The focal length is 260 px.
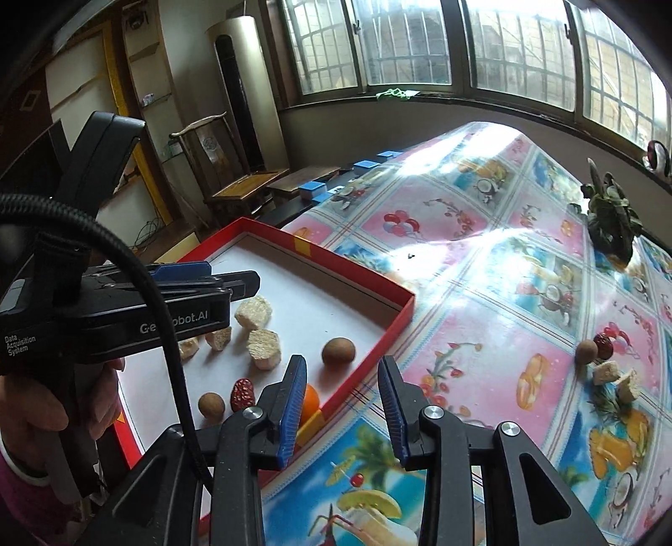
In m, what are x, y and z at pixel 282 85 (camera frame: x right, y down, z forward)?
(-0.422, -1.606, 1.432)

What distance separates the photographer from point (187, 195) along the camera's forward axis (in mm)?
1593

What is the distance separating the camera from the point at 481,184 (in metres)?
0.32

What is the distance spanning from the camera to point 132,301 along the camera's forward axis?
7.3 cm

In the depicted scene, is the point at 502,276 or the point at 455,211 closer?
the point at 502,276

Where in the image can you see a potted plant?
(611,222)

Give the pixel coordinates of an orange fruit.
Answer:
(309, 398)

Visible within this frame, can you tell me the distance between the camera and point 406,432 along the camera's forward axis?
7.2 centimetres

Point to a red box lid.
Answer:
(378, 336)

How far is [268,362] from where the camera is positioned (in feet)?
0.62

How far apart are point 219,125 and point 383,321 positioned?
5.812ft

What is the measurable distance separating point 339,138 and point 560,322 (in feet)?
5.52

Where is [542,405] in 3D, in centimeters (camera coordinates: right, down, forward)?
(15.5, 8.1, 14.0)

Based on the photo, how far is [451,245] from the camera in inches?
11.15

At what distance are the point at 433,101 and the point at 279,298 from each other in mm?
1315

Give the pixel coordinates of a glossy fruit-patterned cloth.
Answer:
[482,294]

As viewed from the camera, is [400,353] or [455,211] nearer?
[400,353]

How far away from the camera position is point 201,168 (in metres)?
1.34

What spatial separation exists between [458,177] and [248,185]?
4.462 feet

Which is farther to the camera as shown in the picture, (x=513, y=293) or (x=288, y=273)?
(x=288, y=273)

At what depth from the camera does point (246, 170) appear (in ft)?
5.26

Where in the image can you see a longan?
[587,352]
